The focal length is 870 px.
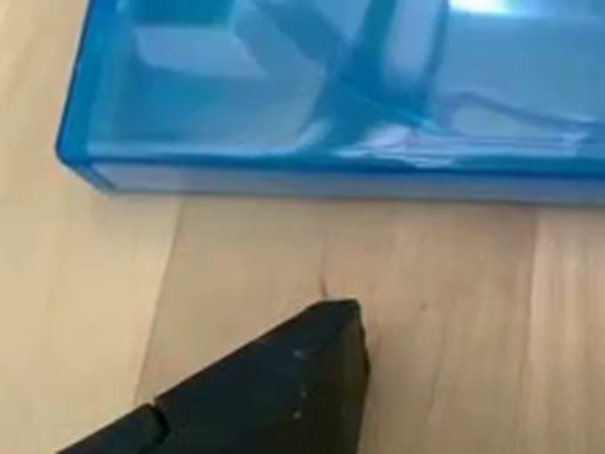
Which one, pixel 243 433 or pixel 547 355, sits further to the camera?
pixel 547 355

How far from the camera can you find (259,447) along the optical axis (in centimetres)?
7.8

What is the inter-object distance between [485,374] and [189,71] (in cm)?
5.5

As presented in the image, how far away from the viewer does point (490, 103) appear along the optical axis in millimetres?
110

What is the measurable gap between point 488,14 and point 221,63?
3.6 cm

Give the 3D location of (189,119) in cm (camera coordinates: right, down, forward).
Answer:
(-1.4, -1.4, 11.7)

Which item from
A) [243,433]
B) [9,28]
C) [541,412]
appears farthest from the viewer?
[9,28]

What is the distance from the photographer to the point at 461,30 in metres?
0.115

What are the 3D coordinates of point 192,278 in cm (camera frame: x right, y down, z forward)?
(-1.3, 0.6, 11.4)

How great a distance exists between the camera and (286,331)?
0.319 feet

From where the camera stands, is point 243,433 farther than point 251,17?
No

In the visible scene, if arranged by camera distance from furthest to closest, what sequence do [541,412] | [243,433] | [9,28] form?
1. [9,28]
2. [541,412]
3. [243,433]

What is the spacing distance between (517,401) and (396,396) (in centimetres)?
1.4

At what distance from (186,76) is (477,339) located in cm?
5.1

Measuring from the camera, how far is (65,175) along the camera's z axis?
0.122 m

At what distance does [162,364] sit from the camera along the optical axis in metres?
0.111

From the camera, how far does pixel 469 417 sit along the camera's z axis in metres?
0.102

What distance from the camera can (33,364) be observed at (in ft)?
0.378

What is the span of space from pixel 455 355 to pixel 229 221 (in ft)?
0.111

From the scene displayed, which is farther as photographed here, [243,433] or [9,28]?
[9,28]

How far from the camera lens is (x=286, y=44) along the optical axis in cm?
11.9

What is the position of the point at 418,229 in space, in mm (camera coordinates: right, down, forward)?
(15, 0, 111)

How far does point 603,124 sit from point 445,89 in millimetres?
21
